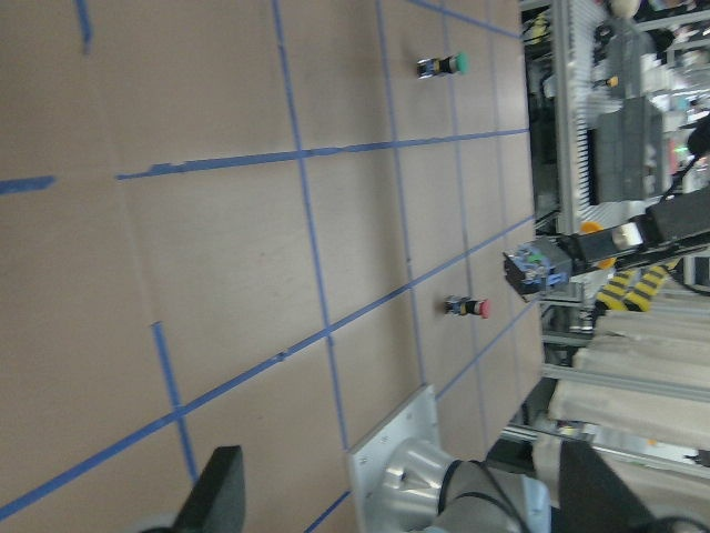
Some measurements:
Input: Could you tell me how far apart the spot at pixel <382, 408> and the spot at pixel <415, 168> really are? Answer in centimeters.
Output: 41.2 cm
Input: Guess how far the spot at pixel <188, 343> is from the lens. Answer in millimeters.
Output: 531 mm
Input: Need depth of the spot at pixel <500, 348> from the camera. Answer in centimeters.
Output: 129.1 cm
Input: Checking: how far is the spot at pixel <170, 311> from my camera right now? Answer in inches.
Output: 20.2 in
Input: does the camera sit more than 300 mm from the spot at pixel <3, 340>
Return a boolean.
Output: True
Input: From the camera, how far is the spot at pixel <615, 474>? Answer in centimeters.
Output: 12.3 cm
